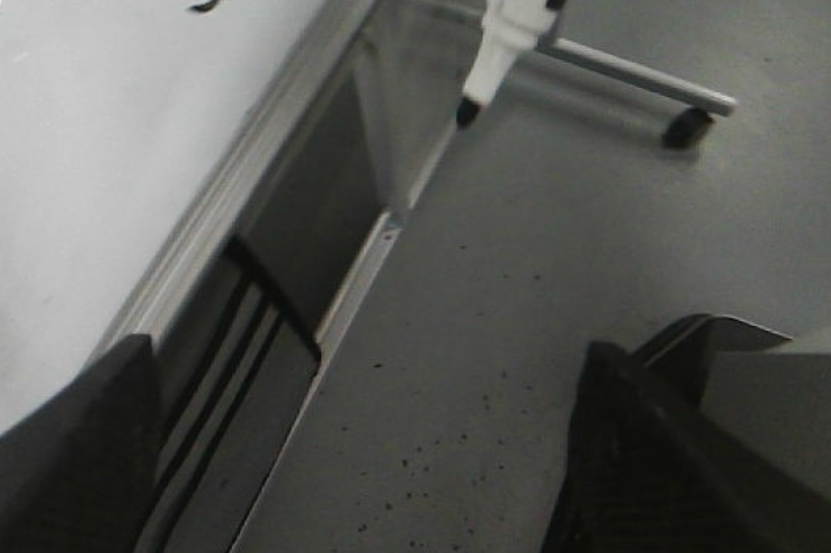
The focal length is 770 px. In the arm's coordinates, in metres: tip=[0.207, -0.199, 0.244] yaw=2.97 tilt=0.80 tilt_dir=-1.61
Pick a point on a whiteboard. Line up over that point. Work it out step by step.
Whiteboard: at (57, 104)
Spot straight below the gripper: (442, 518)
Error right in the image ~ -0.109 m
Error up in the image ~ 0.101 m
Image right, in the arm's axes = (cos(yaw), sin(yaw)) = (cos(2.97), sin(2.97)) = (-0.985, 0.171)
Image up, in the arm's axes = (-sin(yaw), cos(yaw)) = (-0.171, -0.985)
Move = error right * image right + error up * image up = -0.109 * (-0.985, 0.171) + 0.101 * (-0.171, -0.985) = (0.090, -0.118) m
New position = tip + move = (0.207, -0.199) + (0.090, -0.118) = (0.297, -0.317) m
Length of the move = sqrt(0.090**2 + (-0.118)**2) = 0.148 m
Lined up before moving (within 0.02 m)? 0.148 >= 0.02, so no
